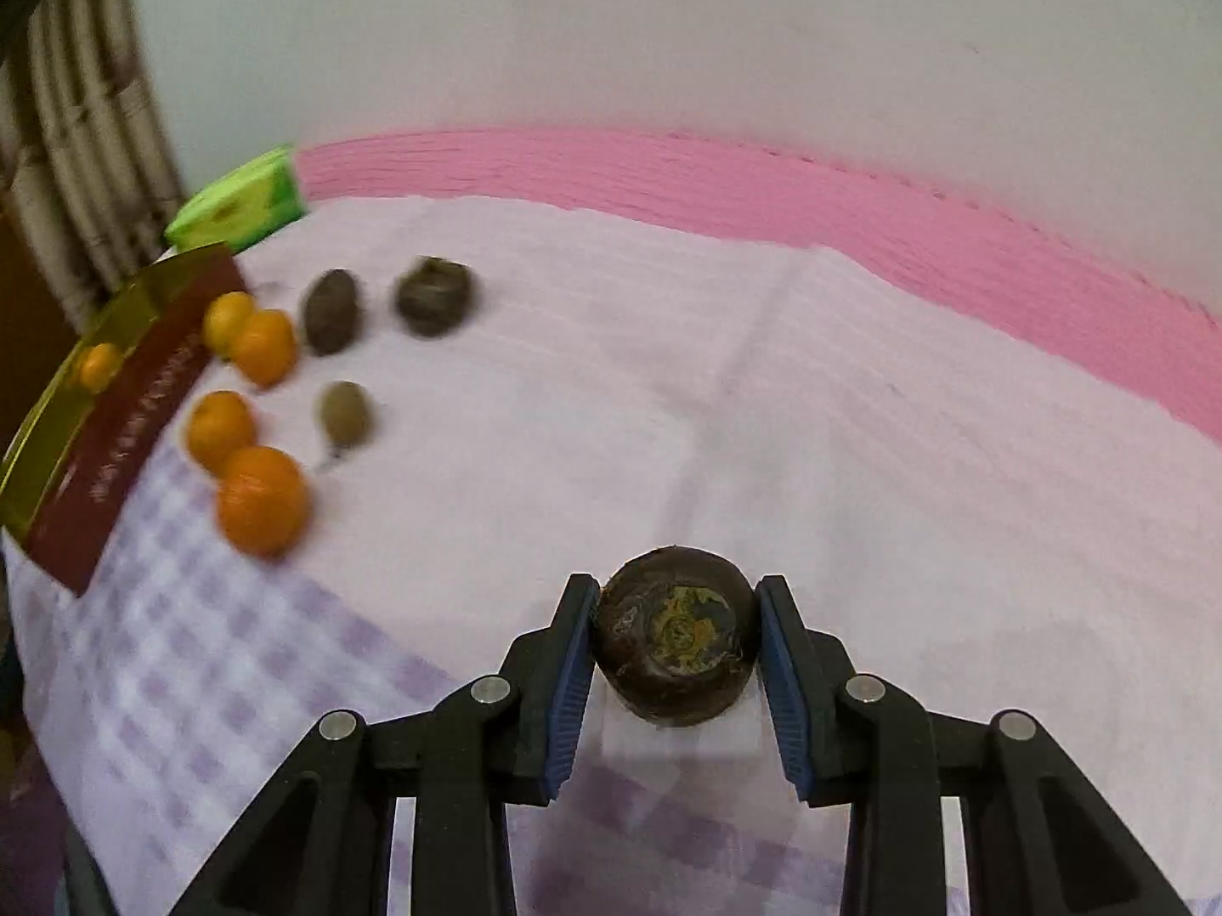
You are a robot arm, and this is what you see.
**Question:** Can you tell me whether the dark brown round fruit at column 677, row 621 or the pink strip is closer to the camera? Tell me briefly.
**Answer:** The nearer one is the dark brown round fruit.

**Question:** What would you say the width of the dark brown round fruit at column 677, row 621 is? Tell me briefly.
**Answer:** About 3.5 centimetres, judging by the image.

